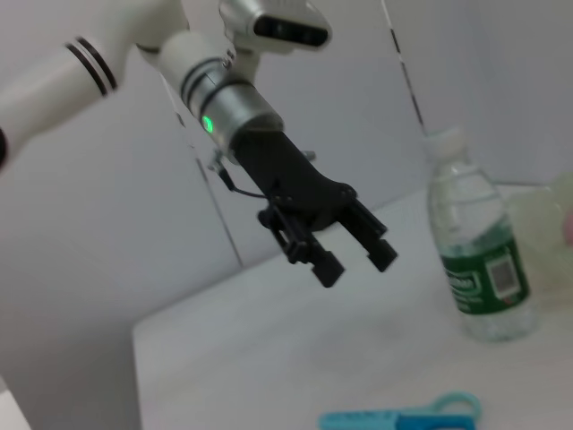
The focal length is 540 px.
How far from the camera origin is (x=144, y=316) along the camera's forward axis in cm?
92.7

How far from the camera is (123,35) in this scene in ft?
1.56

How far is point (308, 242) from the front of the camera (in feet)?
1.36

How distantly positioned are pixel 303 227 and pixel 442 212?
11.1 cm

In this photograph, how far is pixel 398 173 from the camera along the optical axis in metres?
1.03

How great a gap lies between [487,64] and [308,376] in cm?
54.2

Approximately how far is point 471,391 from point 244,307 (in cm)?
41.9

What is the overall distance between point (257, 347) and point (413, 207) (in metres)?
0.45

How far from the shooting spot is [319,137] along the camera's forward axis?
983mm

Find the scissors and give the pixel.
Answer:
(403, 417)

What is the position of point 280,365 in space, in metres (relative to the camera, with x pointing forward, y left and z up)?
(0.550, 0.012, -0.151)

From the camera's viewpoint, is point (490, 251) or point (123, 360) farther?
point (123, 360)

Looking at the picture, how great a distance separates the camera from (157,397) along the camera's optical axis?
59.2 centimetres

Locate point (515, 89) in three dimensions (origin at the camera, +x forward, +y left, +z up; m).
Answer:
(0.767, -0.312, 0.178)

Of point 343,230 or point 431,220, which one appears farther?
point 343,230

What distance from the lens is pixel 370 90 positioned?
1.00 m

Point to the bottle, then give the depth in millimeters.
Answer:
[479, 260], 423 millimeters

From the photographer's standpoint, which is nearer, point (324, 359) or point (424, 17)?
point (324, 359)

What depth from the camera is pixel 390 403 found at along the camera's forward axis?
417 millimetres
